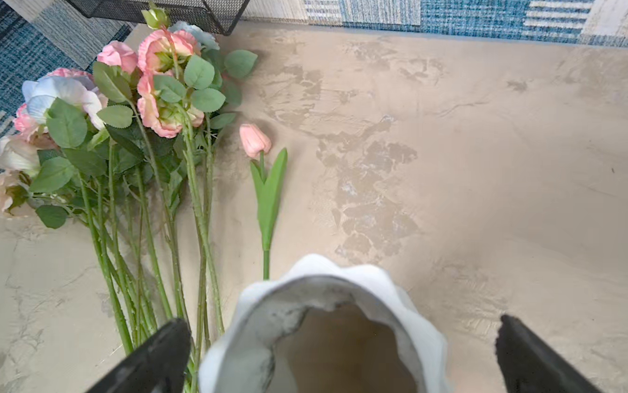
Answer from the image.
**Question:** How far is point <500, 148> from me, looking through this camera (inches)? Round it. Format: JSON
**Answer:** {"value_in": 13}

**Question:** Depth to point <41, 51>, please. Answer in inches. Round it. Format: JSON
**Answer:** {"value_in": 24}

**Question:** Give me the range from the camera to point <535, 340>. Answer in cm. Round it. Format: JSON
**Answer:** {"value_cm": 8}

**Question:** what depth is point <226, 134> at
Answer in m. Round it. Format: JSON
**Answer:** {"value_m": 0.48}

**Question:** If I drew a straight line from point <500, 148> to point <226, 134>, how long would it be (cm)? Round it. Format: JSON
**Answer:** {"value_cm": 37}

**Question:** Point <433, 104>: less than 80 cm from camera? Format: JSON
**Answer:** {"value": true}

